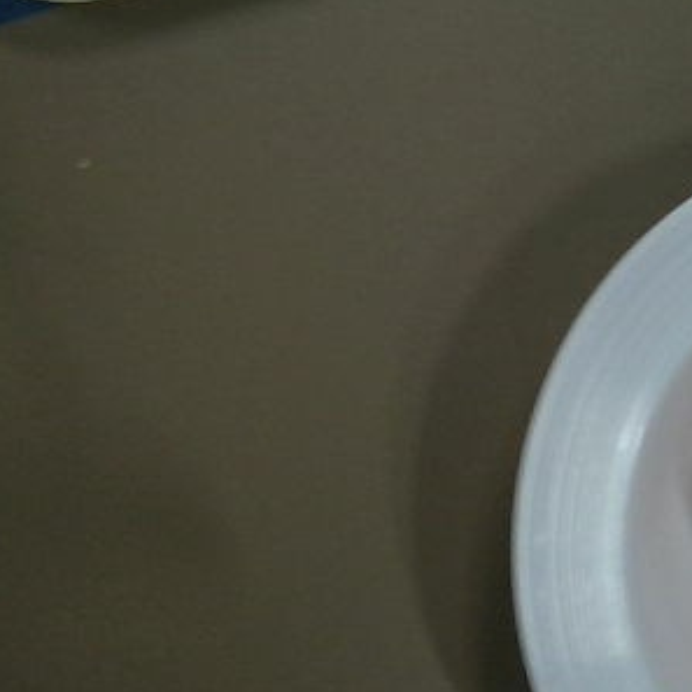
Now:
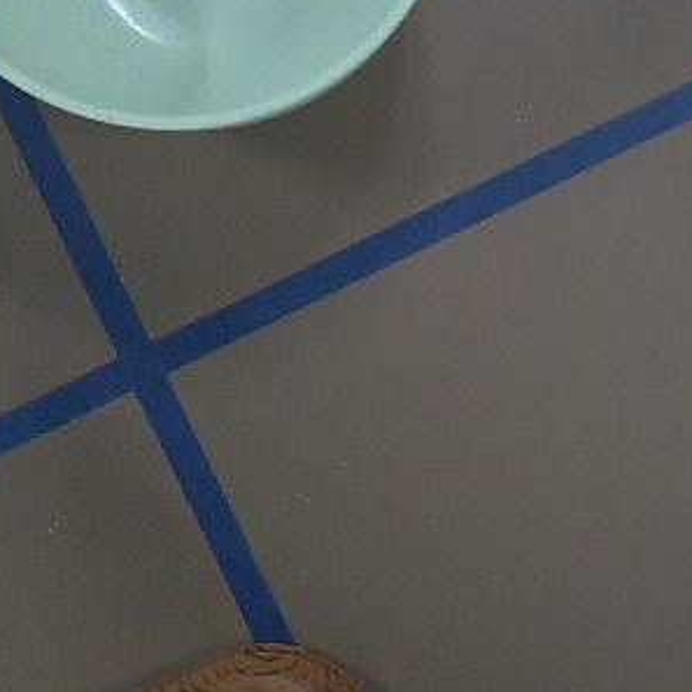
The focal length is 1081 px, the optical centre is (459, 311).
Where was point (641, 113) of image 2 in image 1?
out of view
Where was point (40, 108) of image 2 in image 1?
out of view
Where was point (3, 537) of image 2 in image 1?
out of view
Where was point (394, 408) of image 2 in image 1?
out of view
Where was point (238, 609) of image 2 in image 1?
out of view
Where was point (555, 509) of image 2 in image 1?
out of view
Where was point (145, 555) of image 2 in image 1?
out of view
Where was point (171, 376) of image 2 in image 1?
out of view
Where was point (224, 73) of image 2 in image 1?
out of view
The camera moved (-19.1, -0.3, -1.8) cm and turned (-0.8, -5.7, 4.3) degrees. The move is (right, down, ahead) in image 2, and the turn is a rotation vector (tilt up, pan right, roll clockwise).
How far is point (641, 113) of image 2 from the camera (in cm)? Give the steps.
Match in image 1: out of view, so can't triangulate
Depth ≈ 30.9 cm
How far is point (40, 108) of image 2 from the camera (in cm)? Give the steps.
Match in image 1: out of view, so can't triangulate
Depth ≈ 30.3 cm
